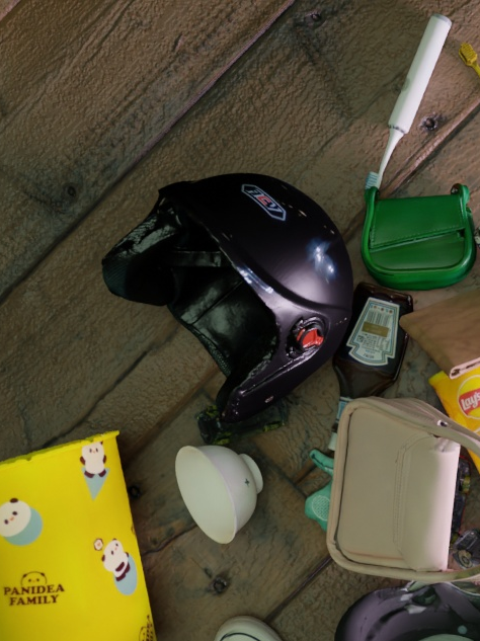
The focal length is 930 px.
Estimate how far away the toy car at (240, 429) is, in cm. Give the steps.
Endpoints: (196, 424), (288, 417)
Physical size ~ 10.7 cm
Size in pixels = sqrt((288 - 196)**2 + (424 - 417)**2) = 92 px
Distance from the camera = focal length * physical size / size in pixels = 930 * 10.7 / 92 = 108.2 cm
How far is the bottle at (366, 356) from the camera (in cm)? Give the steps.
Endpoints: (384, 287), (331, 451)
Physical size ~ 19.8 cm
Size in pixels = sqrt((384 - 331)**2 + (451 - 287)**2) = 172 px
Distance from the camera = focal length * physical size / size in pixels = 930 * 19.8 / 172 = 107.1 cm
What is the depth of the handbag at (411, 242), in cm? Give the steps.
Endpoints: (361, 233), (474, 233)
Physical size ~ 12.9 cm
Size in pixels = 474 - 361 = 113 px
Distance from the camera = focal length * physical size / size in pixels = 930 * 12.9 / 113 = 106.2 cm
